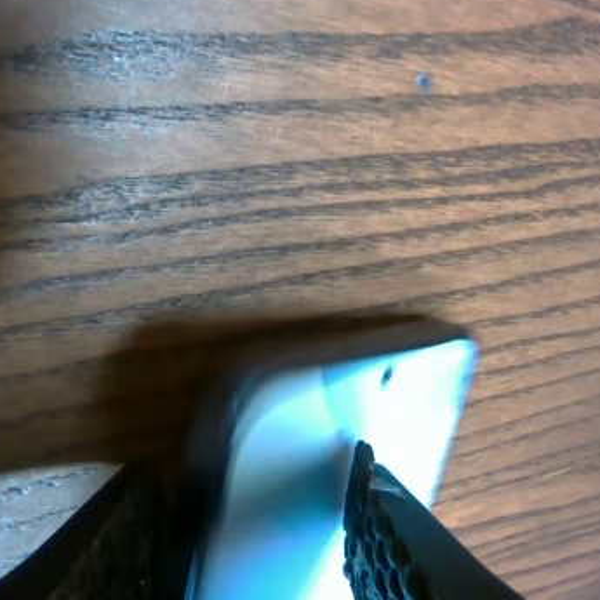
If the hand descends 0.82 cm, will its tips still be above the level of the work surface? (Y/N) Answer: Y
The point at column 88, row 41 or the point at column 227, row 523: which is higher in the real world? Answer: the point at column 227, row 523
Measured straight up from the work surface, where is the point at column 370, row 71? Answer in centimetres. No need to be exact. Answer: 0 cm
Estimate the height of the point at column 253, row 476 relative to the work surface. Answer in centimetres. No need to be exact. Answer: 2 cm
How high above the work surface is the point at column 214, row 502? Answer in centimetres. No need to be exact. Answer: 2 cm
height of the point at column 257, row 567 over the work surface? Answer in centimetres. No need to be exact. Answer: 2 cm
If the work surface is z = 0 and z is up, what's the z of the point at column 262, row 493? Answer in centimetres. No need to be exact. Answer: 2 cm
